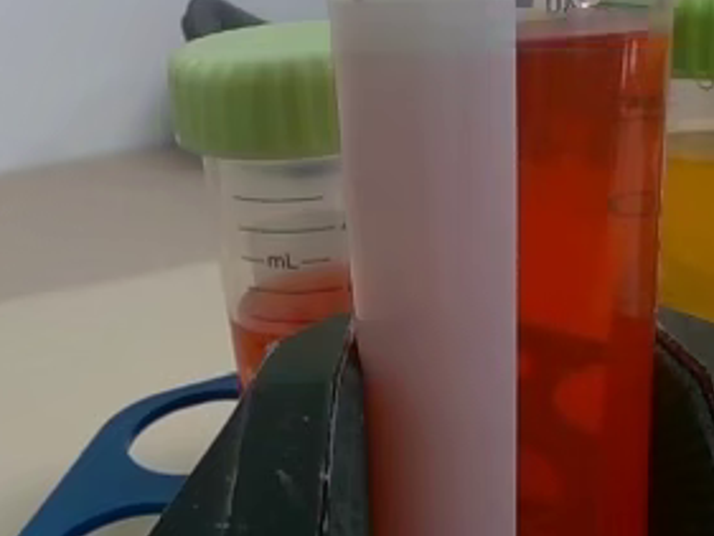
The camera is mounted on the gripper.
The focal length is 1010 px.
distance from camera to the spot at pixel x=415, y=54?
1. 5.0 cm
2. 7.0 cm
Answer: 2. 7.0 cm
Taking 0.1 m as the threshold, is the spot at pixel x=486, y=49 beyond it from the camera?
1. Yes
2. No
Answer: 2. No
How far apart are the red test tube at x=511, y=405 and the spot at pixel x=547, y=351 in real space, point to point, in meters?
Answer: 0.005 m
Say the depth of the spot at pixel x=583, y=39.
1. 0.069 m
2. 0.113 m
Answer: 1. 0.069 m
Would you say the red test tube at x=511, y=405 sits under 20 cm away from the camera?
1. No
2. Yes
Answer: 2. Yes
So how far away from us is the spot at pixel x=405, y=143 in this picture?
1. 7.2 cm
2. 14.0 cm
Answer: 1. 7.2 cm
